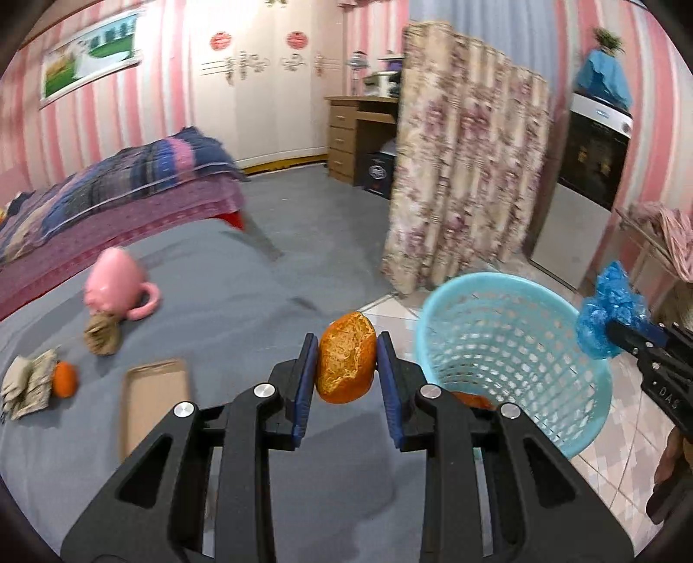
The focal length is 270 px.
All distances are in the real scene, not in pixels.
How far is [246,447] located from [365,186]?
2.11 metres

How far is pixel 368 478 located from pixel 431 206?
768 mm

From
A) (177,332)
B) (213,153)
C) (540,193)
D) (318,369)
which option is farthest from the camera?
(540,193)

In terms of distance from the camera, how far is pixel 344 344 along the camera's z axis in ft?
0.36

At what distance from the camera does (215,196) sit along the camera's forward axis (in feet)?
3.37

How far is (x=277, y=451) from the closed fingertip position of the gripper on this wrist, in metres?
0.10

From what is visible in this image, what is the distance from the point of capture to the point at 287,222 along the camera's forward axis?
1553 millimetres

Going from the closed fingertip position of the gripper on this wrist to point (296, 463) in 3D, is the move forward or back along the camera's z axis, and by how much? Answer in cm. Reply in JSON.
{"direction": "forward", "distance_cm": 2.0}

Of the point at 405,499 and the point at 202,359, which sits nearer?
the point at 405,499

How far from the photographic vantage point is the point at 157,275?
0.30 metres

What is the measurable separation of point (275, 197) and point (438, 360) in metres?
1.80

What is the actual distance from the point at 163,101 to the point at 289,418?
3194 millimetres

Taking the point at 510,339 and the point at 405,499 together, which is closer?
the point at 405,499

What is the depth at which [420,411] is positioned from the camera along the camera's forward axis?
0.07 meters

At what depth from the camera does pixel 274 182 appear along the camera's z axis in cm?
216.4

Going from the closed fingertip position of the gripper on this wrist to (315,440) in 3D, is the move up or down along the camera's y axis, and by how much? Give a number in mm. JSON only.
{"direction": "down", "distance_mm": 84}

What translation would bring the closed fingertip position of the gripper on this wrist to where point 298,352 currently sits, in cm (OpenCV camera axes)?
(-4.2, 3.4, 9.9)

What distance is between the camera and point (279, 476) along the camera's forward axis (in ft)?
0.46

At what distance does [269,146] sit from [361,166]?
1.02m

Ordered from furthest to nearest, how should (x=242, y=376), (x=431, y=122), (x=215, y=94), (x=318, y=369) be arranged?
(x=215, y=94) > (x=431, y=122) > (x=242, y=376) > (x=318, y=369)

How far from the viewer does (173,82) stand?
1792 millimetres

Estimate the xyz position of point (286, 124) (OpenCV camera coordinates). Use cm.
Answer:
(-59.3, -149.1, 229.8)

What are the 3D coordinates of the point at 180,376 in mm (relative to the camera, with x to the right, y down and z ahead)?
(-147, 90, 193)

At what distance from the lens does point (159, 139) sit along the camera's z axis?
205.3cm

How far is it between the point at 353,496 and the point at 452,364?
1.000 ft

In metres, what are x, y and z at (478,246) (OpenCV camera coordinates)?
(0.560, -0.125, 1.035)
